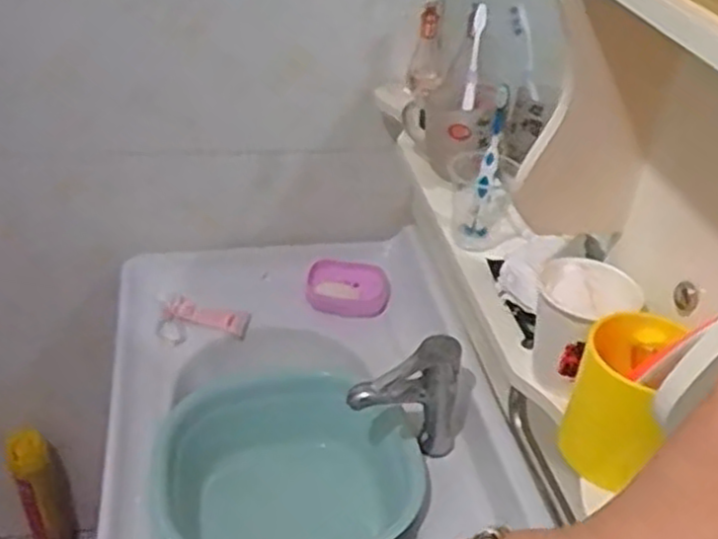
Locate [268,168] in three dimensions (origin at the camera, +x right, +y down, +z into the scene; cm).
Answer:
(-14.0, -15.6, 118.9)

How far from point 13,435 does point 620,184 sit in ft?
3.990

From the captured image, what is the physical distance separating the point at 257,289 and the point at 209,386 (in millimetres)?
198

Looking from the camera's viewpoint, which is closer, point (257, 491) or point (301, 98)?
point (257, 491)

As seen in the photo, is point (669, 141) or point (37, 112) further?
point (37, 112)

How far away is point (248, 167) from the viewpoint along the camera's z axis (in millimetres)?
1208

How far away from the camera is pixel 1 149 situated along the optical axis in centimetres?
103.3

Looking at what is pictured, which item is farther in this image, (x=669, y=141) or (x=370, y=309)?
(x=370, y=309)

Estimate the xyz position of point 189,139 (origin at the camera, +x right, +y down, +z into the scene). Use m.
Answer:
(-0.253, -0.193, 1.150)

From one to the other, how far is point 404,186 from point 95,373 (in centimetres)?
67.1

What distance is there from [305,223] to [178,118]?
25.8 centimetres

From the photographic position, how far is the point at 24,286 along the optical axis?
126.2cm

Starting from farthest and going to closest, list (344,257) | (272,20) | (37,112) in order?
(344,257) → (272,20) → (37,112)

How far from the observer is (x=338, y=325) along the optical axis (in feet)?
3.820

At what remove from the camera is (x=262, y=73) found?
45.95 inches

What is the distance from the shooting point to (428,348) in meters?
0.852

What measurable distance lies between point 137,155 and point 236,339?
30.6 cm

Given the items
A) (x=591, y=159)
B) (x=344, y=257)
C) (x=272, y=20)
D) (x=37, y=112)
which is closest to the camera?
(x=591, y=159)

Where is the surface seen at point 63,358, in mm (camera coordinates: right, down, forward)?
(-528, 160, 1367)

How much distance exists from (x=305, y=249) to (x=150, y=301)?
0.250 meters

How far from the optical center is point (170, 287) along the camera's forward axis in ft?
3.622

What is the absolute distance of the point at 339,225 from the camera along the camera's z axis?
1.251 meters

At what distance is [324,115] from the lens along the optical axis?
1.265 meters
